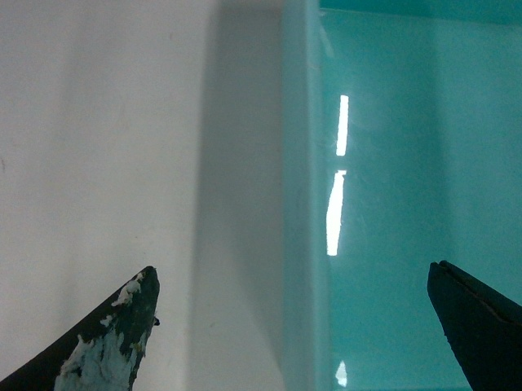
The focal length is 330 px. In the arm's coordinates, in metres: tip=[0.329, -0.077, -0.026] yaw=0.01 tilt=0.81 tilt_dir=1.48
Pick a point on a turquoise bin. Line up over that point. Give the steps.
Turquoise bin: at (403, 90)
Where the gripper would land: (271, 283)
Error right in the image ~ 0.085 m
Error up in the image ~ 0.113 m
Image right, in the arm's axes = (cos(yaw), sin(yaw)) = (cos(0.01), sin(0.01)) = (1.000, 0.010)
Image up, in the arm's axes = (-sin(yaw), cos(yaw)) = (-0.010, 1.000)
Move = error right * image right + error up * image up = 0.085 * (1.000, 0.010) + 0.113 * (-0.010, 1.000) = (0.084, 0.114) m
Goal = tip + move = (0.329, -0.077) + (0.084, 0.114) = (0.413, 0.037) m
Distance to move = sqrt(0.084**2 + 0.114**2) = 0.142 m
Lined up before the move (within 0.02 m)? 0.142 >= 0.02, so no
